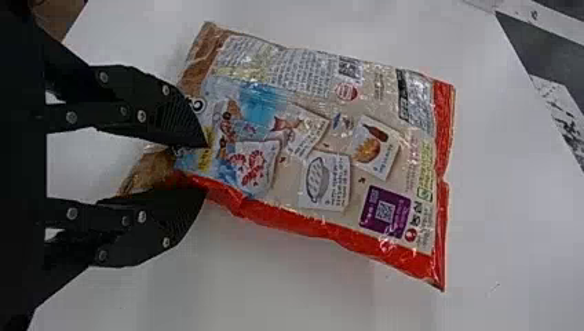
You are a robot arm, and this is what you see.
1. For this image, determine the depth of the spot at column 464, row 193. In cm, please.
30.0 cm
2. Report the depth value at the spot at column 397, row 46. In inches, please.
15.7 in
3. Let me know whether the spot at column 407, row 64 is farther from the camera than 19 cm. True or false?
true
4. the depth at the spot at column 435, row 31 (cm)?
45.8 cm
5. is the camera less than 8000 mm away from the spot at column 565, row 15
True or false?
true
